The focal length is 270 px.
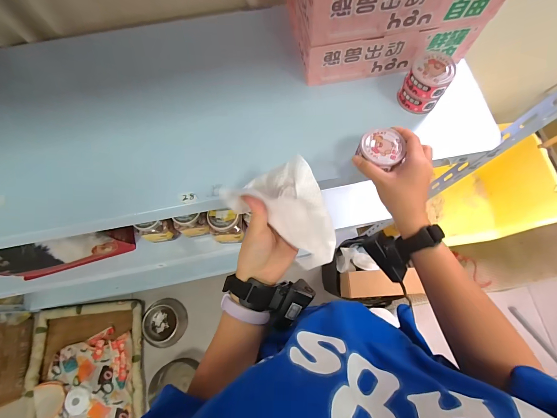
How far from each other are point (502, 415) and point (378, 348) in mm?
124

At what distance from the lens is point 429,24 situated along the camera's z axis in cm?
40.0

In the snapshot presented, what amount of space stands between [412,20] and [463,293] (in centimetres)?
37.7

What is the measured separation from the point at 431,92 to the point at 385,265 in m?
0.27

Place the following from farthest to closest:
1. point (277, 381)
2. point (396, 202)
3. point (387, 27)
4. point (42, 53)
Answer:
point (42, 53) → point (387, 27) → point (396, 202) → point (277, 381)

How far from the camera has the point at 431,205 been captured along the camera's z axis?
1.31 m

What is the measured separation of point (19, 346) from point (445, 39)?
1.64 m

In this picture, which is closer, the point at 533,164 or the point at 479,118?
the point at 479,118

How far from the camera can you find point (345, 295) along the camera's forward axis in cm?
94.7

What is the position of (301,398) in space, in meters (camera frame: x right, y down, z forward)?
(0.016, 0.131, 0.188)

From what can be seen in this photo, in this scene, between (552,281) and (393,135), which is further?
(552,281)

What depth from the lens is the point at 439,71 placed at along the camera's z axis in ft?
1.33

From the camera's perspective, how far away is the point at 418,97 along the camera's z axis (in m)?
0.42

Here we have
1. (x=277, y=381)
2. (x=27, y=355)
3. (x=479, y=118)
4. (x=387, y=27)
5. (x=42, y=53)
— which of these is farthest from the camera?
(x=27, y=355)

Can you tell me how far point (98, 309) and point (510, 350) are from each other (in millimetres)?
1418

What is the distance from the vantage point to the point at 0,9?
48.2 cm

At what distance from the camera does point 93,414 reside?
105.5 cm

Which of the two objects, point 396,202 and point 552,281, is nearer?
point 396,202

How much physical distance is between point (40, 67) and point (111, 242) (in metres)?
0.41

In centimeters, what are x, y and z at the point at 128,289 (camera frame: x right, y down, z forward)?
(-67.0, 36.1, 123.5)

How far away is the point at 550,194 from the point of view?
3.487ft

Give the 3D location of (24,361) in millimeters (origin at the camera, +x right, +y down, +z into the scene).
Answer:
(-995, 598, 1091)

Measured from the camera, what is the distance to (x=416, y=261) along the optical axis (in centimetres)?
35.2
